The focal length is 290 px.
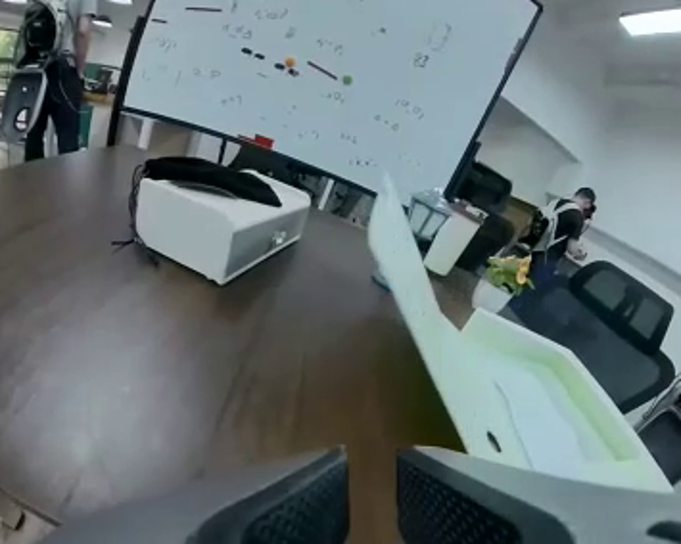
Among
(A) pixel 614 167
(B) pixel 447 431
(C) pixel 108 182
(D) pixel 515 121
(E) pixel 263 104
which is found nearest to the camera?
(B) pixel 447 431

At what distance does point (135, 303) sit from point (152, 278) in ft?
0.155

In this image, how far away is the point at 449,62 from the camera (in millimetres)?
798

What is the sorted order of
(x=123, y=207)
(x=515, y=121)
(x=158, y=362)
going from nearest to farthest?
1. (x=158, y=362)
2. (x=123, y=207)
3. (x=515, y=121)

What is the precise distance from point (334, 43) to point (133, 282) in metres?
0.900

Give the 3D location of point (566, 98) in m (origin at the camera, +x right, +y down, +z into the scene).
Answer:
(2.534, -2.112, 2.572)

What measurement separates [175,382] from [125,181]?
496 mm

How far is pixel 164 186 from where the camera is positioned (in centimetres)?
30.6

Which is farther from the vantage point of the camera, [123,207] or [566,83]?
[566,83]

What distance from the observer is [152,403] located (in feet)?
0.567

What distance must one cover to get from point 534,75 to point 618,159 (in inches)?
53.93

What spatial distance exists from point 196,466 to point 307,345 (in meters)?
0.162

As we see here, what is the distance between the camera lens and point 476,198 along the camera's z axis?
1104 mm

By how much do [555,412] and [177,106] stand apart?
1257 mm

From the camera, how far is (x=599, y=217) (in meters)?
2.580

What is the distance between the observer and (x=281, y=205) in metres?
0.422

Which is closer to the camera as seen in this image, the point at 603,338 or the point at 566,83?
the point at 603,338

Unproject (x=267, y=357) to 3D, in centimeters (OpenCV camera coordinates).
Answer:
(-6.8, 7.8, 25.8)

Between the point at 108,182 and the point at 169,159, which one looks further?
the point at 108,182

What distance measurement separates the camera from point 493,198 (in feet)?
3.601

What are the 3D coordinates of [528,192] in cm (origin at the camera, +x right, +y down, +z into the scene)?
(264.2, -120.7, 362.8)

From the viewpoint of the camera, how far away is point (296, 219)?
0.473 meters

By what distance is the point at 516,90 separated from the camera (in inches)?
103.02
